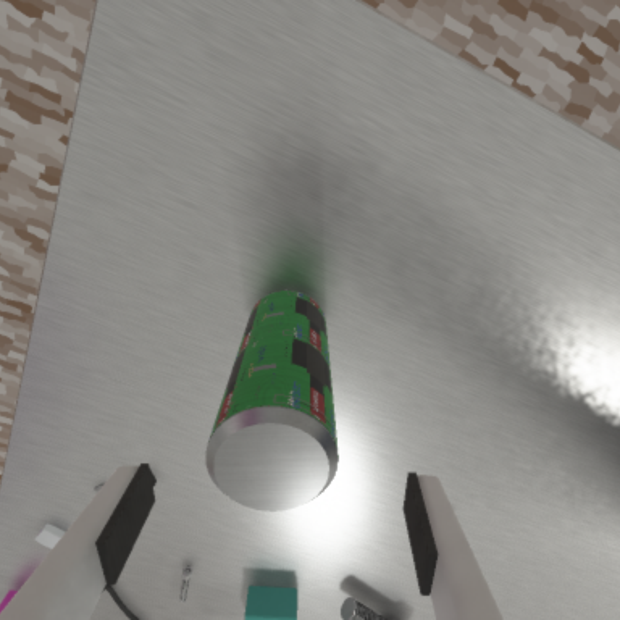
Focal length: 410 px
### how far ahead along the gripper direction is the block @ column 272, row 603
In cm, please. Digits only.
16.1

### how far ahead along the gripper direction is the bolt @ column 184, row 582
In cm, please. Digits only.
16.6

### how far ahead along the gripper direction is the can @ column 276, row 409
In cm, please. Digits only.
4.6

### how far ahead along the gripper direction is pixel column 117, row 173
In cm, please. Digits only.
17.1

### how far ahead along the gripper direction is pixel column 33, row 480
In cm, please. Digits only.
16.8

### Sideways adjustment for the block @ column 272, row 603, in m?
0.036 left

